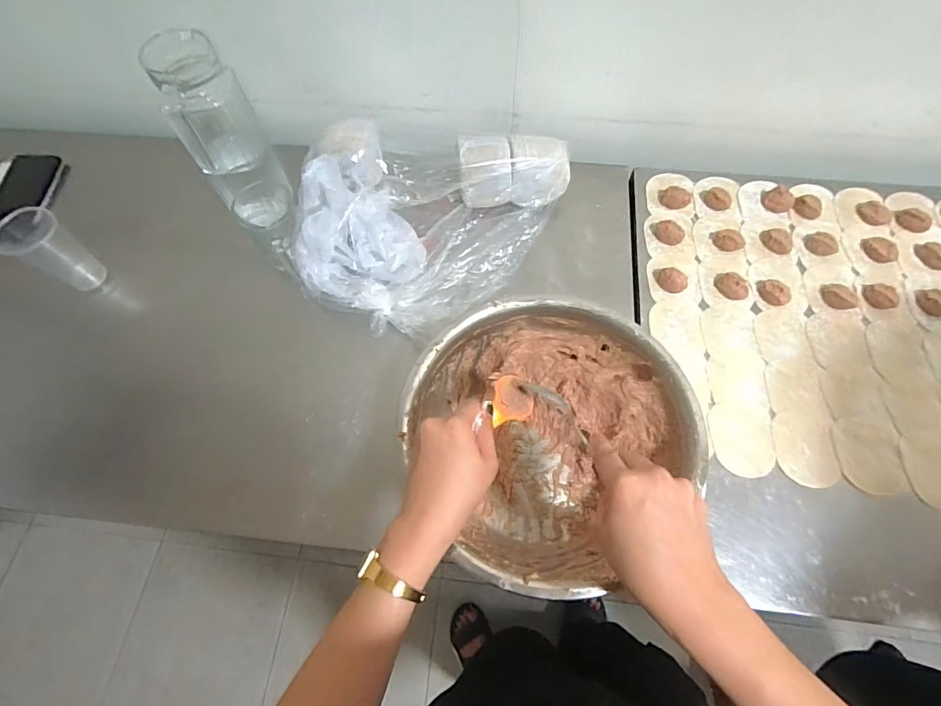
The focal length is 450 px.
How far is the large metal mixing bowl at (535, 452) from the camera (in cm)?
48.9
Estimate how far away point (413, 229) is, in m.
0.580
